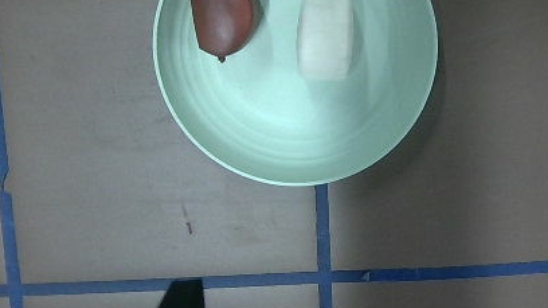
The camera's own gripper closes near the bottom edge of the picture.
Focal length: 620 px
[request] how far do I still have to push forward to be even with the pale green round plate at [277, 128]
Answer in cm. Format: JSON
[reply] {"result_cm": 30.5}
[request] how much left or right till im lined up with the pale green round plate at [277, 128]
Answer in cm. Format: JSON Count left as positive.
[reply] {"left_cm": 6.3}
